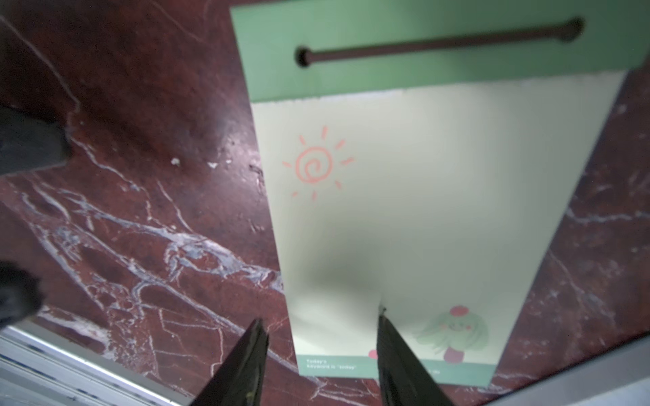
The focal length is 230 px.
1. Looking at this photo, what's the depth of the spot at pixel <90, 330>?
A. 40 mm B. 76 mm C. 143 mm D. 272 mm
C.
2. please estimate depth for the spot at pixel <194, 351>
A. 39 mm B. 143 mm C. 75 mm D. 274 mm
B.
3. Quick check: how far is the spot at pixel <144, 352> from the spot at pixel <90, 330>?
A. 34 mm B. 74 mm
A.
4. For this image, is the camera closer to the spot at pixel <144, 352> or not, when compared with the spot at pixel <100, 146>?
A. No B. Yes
A.
